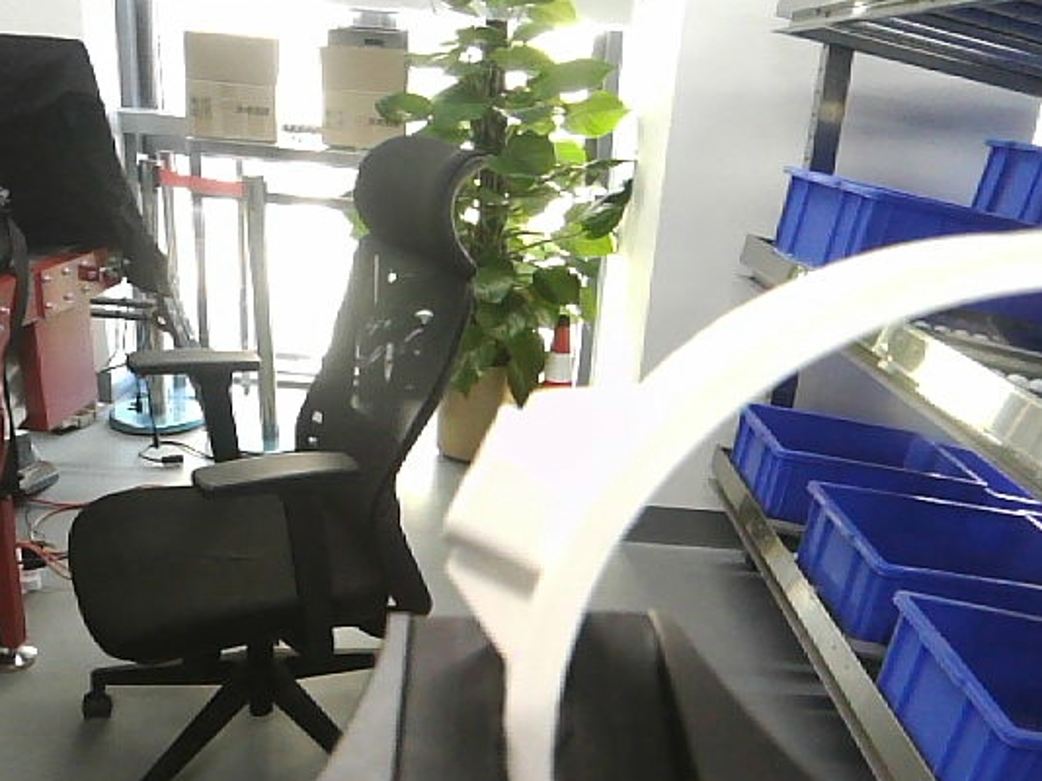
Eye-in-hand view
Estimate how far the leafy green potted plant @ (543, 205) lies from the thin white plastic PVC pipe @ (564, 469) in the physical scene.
2.77 m
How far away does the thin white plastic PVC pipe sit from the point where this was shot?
0.09 m
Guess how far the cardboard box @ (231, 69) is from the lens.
2.67 m
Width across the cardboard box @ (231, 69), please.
0.23 m
